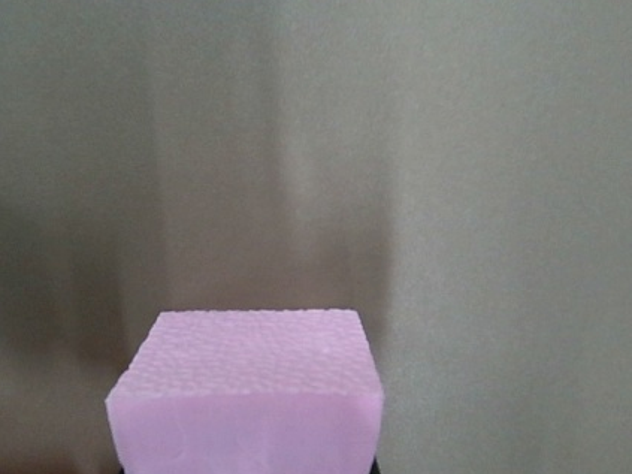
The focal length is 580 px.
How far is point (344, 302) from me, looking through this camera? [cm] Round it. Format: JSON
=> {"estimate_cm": 18}
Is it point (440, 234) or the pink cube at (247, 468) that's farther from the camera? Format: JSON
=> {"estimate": "point (440, 234)"}
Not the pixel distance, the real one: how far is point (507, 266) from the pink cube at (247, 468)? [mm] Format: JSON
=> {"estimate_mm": 102}
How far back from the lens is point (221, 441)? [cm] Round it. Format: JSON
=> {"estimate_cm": 12}
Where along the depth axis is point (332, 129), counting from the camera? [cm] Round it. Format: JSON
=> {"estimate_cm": 17}
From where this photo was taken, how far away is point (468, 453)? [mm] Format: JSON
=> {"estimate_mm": 190}
